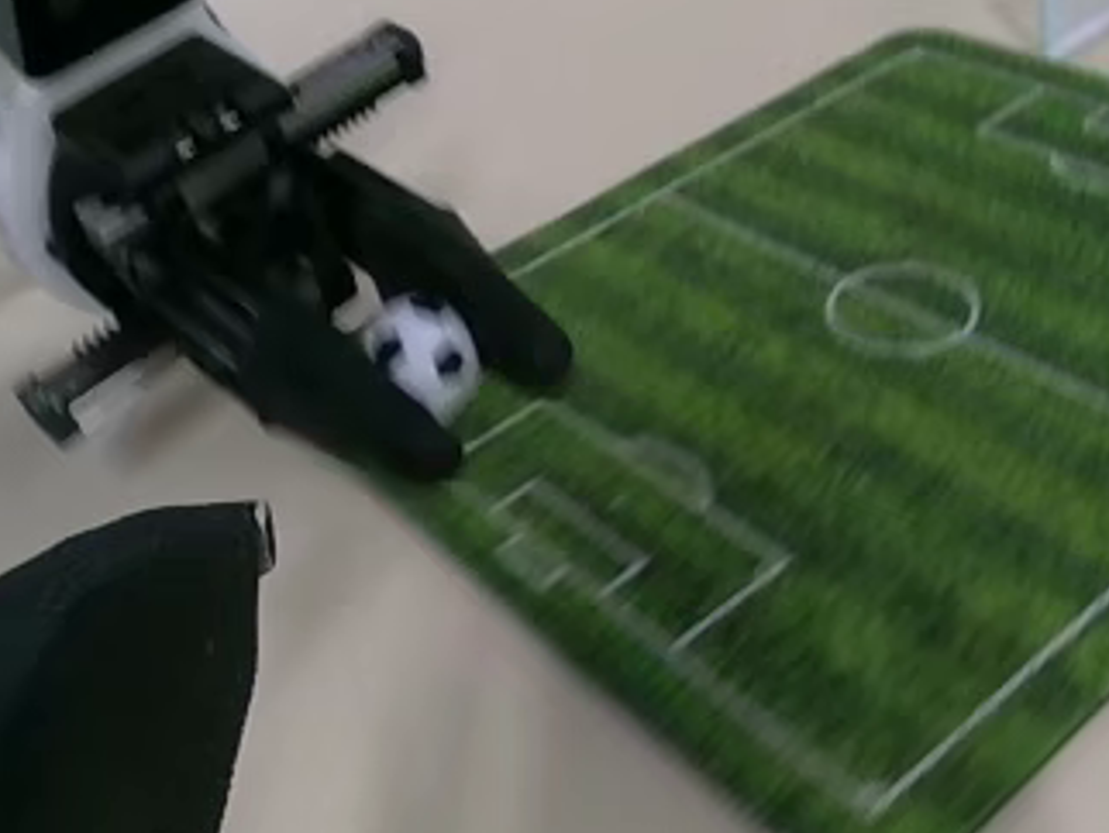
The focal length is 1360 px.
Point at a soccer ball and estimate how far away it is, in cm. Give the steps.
Position in the image: (418, 345)
Opposite edges: (382, 306), (474, 398)
Apparent size = sqrt((474 - 382)**2 + (398 - 306)**2) = 130 px
Actual size ~ 2.4 cm
Distance = focal length * actual size / apparent size = 1360 * 2.4 / 130 = 25.1 cm
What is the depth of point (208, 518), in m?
0.092
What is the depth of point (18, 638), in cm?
7.3
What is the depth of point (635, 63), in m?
0.443
